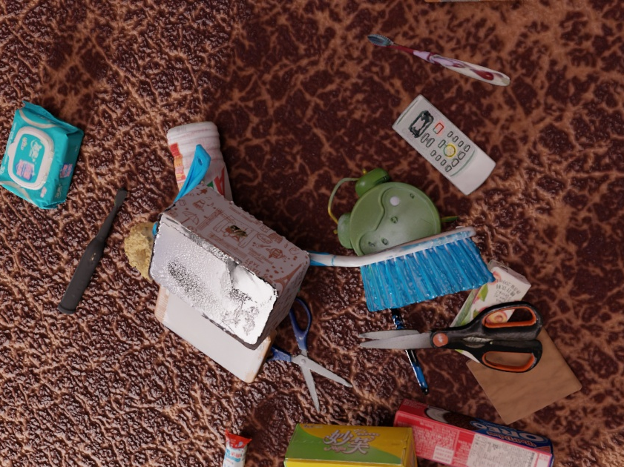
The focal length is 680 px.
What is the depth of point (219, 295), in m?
0.84
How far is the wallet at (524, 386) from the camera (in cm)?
88.5
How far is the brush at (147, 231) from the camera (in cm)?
90.0
